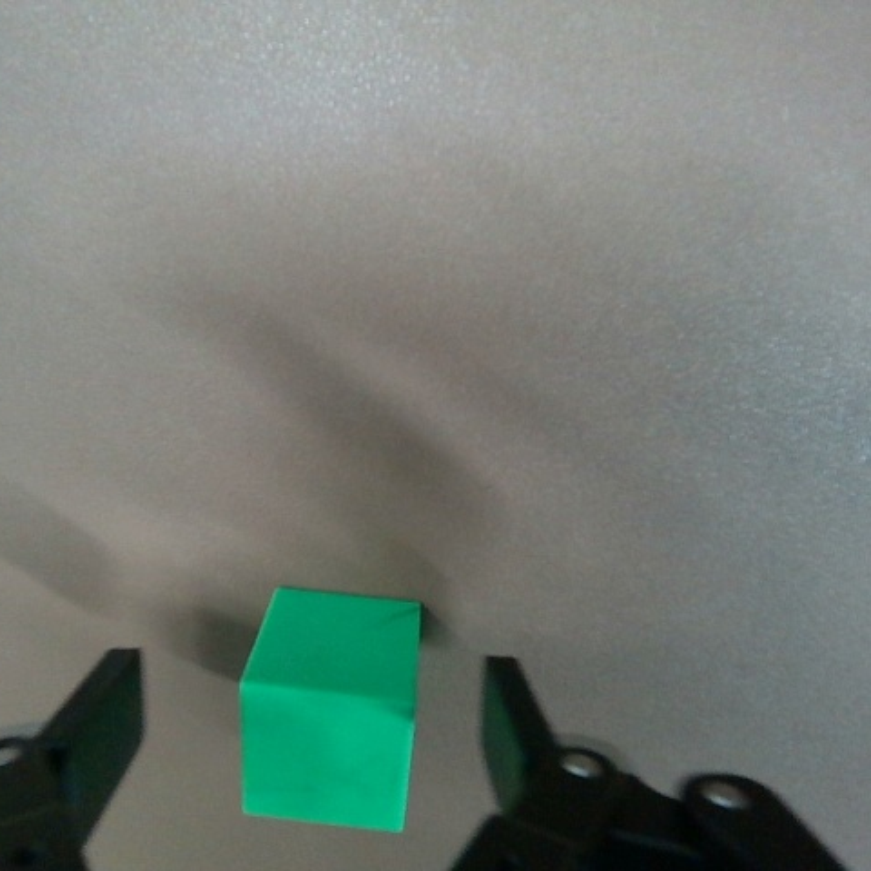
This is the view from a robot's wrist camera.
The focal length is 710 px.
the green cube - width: 3 centimetres
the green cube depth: 13 centimetres
